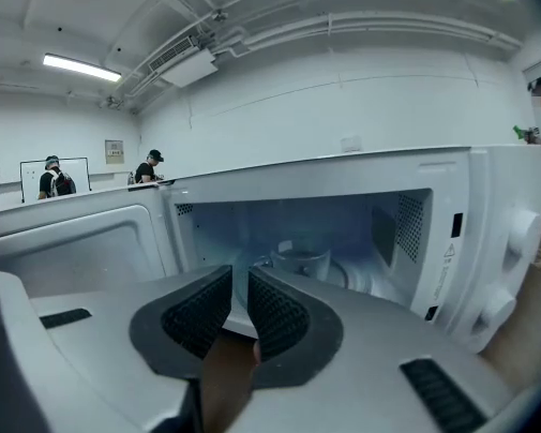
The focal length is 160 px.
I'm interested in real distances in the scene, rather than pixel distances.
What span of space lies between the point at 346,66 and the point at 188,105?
8.953ft

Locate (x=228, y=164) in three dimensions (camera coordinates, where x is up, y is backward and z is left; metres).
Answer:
(0.829, -2.430, 0.661)

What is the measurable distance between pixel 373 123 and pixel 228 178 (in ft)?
7.810

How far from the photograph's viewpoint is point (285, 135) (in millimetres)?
2083

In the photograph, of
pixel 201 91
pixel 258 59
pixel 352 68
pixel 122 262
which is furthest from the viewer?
pixel 201 91

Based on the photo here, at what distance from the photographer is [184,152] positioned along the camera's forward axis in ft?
8.483

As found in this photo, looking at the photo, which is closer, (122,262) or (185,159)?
(122,262)

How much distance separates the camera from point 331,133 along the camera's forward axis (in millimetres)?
1918

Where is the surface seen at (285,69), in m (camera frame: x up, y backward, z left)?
(2.097, -1.785, -0.304)

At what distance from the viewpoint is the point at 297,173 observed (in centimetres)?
13.4

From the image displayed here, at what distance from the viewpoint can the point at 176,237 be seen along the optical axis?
0.201m

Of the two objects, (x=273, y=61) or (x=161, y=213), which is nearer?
(x=161, y=213)

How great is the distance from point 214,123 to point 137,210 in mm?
2736

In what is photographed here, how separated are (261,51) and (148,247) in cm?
302.0

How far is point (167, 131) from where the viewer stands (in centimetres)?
256.8

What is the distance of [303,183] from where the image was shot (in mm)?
136

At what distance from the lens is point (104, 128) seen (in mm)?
1989

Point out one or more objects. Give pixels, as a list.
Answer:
- cup (304,262)
